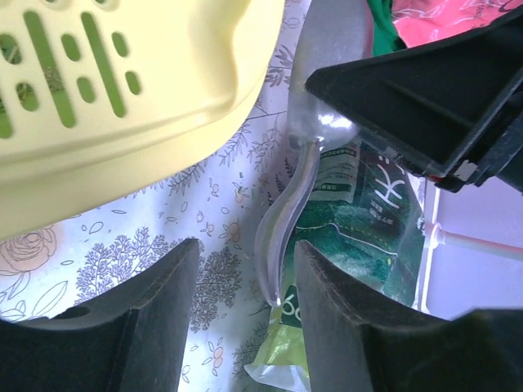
fingertip advance needed to reach the scoop handle at pixel (x=277, y=224):
2.7 cm
side shift to align with the scoop handle at pixel (x=277, y=224):
1.5 cm right
